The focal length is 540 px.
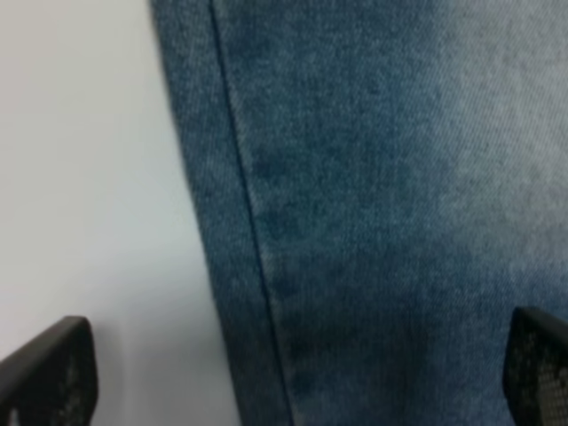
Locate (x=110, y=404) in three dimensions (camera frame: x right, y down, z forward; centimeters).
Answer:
(-5.4, 5.8, 16.7)

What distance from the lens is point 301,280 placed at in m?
0.161

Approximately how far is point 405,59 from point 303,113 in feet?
0.099

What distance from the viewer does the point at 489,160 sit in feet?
0.515

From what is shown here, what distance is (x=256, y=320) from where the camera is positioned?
0.164 meters

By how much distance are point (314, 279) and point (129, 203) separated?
58mm

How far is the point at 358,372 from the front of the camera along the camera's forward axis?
0.177 metres

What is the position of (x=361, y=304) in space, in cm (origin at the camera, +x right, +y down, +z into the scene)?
(2.3, 2.8, 16.8)

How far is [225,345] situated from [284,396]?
0.091 feet

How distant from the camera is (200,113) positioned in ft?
0.459

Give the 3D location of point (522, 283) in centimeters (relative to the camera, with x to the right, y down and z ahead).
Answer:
(7.5, 2.2, 17.4)

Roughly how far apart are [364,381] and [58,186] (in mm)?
111

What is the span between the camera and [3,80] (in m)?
0.131

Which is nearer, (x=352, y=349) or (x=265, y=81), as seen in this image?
(x=265, y=81)

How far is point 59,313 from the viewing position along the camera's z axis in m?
0.154

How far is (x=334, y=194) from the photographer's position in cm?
15.3

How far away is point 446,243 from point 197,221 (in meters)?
0.075

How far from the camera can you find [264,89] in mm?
140

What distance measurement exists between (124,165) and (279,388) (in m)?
0.086

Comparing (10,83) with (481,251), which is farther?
(481,251)
